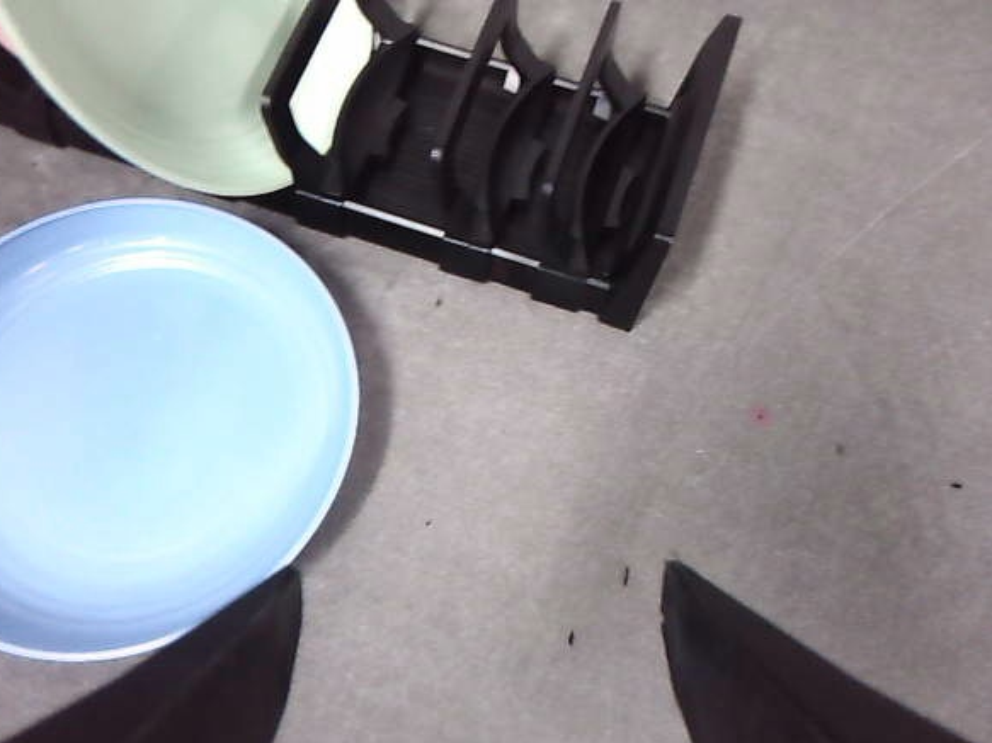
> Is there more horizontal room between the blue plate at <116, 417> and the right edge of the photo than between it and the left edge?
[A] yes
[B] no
[A]
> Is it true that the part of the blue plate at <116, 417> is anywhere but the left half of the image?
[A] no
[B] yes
[A]
